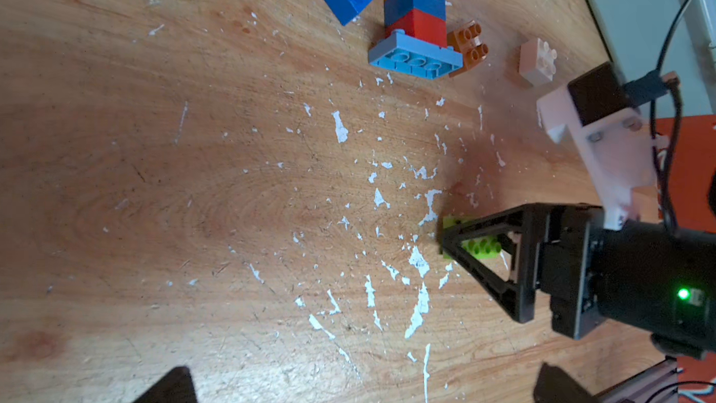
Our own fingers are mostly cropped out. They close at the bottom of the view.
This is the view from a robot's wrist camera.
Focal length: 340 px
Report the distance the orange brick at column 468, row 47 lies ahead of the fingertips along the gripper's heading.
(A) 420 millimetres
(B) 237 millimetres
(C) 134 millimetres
B
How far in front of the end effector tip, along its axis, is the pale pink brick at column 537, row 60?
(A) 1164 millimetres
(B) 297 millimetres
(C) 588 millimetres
B
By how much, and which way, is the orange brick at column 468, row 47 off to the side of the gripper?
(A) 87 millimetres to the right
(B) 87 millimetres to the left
A
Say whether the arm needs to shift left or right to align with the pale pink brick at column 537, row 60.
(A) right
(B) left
A
